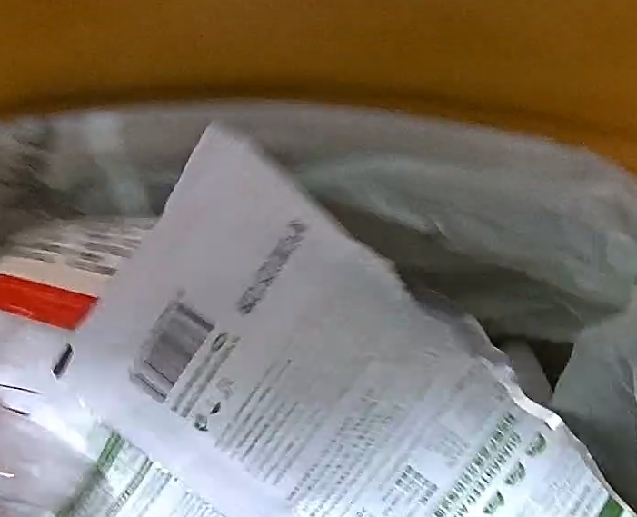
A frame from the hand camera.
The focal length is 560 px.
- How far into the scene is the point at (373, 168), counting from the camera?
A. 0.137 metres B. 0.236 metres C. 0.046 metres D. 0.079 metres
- A
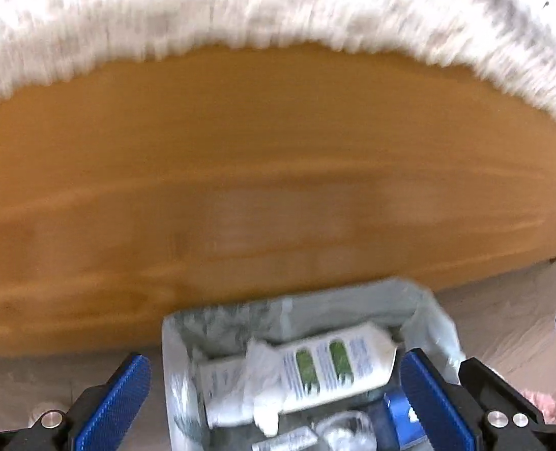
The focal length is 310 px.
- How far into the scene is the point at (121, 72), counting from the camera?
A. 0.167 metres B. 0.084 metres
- B
